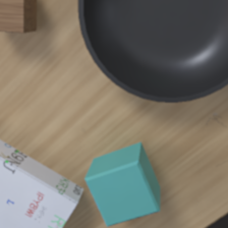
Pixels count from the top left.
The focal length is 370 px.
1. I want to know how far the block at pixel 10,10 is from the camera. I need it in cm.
20.9cm
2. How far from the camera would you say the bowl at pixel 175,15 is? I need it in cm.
21.7cm
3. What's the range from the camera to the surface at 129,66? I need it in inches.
8.7in
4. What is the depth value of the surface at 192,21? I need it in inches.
8.5in
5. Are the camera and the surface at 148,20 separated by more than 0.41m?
nope
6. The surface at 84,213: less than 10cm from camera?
nope
